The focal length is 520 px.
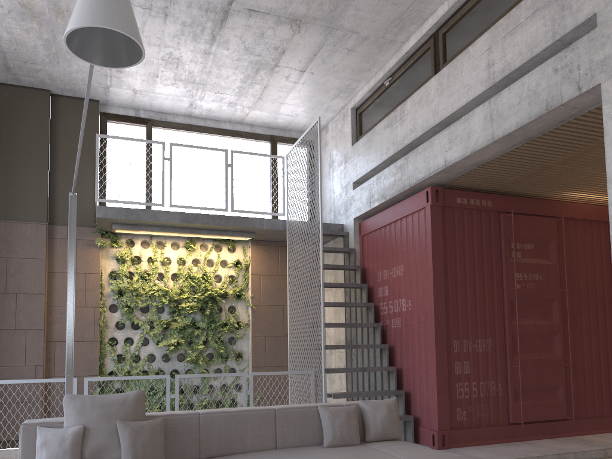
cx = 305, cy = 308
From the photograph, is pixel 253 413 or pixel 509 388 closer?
pixel 253 413

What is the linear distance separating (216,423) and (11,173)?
218 inches

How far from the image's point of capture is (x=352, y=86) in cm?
771

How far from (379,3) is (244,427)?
486 centimetres

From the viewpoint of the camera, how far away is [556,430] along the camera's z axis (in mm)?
6662

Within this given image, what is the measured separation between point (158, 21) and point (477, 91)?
12.3ft

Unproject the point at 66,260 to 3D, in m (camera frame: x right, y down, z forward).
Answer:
(-3.50, -0.70, 7.66)

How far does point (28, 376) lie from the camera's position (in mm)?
7267

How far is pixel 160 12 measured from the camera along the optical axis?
596 centimetres

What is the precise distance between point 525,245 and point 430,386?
224 cm

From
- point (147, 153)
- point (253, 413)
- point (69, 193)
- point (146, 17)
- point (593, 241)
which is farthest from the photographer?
point (147, 153)

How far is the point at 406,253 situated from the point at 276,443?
345cm

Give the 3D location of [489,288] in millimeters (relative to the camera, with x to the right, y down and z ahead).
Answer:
(2276, -242, 6491)

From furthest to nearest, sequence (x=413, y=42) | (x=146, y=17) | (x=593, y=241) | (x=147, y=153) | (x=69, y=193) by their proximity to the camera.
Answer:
1. (x=147, y=153)
2. (x=593, y=241)
3. (x=413, y=42)
4. (x=146, y=17)
5. (x=69, y=193)

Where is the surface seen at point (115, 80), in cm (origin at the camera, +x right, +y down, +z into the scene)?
(-270, -324, 744)

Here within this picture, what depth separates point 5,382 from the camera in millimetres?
5442

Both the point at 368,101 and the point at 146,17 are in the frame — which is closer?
the point at 146,17

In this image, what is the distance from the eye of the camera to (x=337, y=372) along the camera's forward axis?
648cm

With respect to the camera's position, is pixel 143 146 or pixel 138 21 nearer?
pixel 138 21

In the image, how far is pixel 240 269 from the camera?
8.71 metres

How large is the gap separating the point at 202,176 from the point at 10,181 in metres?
2.78

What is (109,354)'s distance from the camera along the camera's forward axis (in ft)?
25.5

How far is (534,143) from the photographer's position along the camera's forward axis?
514cm
